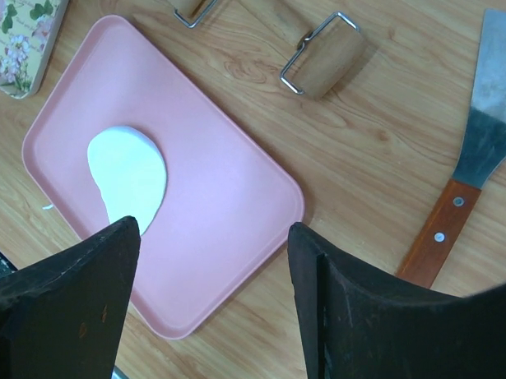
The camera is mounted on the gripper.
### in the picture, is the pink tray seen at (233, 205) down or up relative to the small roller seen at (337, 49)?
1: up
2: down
2

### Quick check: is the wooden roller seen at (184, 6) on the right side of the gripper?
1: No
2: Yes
1

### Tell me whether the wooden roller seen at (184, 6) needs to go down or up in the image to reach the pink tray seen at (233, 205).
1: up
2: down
2

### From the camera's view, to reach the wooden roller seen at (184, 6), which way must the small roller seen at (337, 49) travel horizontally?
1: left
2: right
1

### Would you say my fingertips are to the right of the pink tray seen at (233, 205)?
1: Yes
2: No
2

